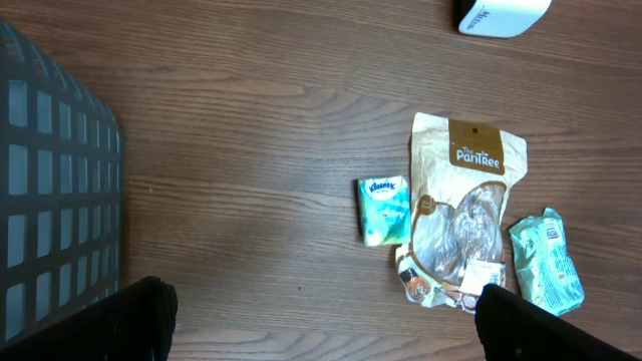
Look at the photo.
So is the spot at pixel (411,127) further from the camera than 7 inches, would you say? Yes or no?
Yes.
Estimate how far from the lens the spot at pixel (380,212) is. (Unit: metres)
0.361 metres.
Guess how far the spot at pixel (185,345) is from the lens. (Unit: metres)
0.357 metres.
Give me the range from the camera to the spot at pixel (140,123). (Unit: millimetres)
357 millimetres.
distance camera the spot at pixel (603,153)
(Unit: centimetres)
44.0 centimetres.
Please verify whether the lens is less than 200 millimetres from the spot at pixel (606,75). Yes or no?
No.
